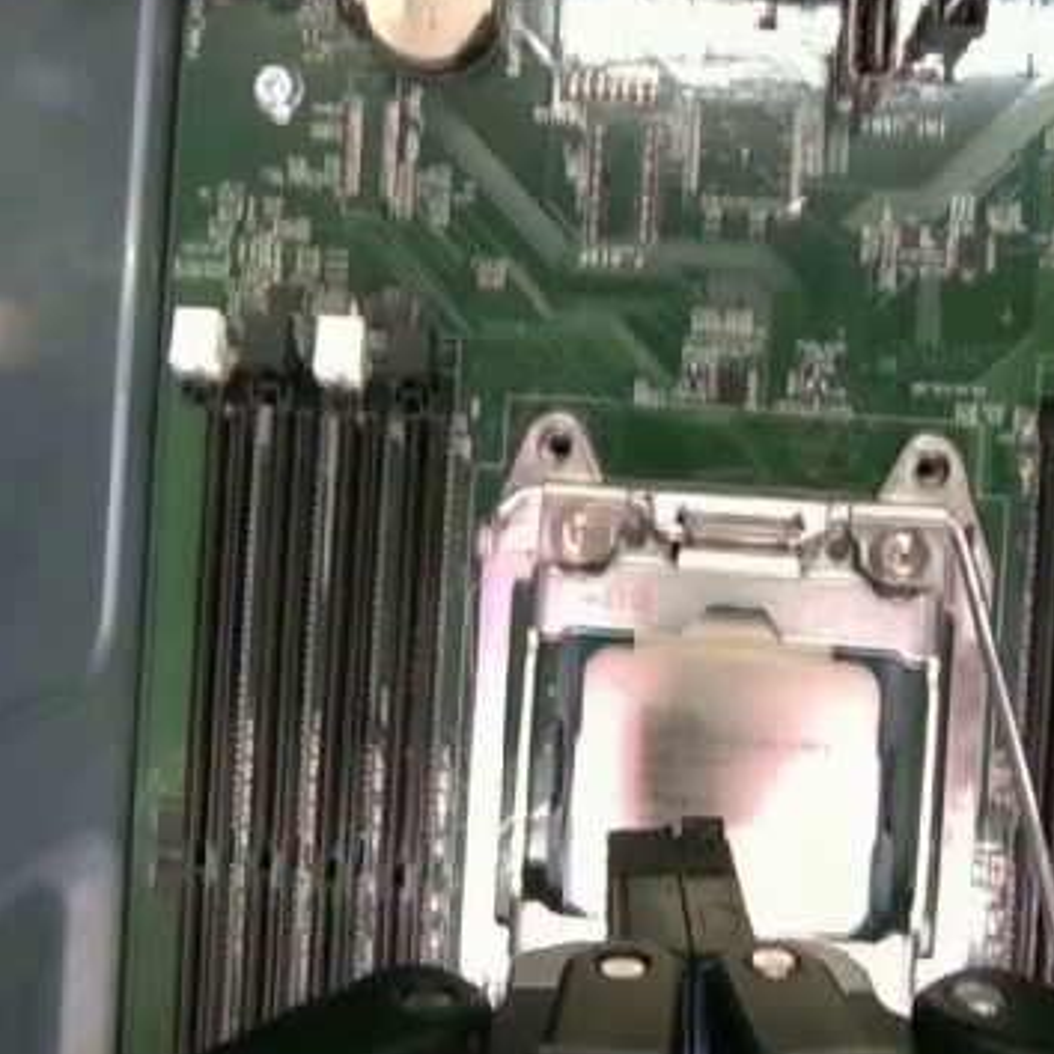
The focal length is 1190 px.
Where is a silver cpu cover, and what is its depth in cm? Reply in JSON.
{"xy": [745, 656], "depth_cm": 16.9}
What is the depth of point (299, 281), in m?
0.182
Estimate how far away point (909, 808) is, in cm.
17.1
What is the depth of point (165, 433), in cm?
18.1
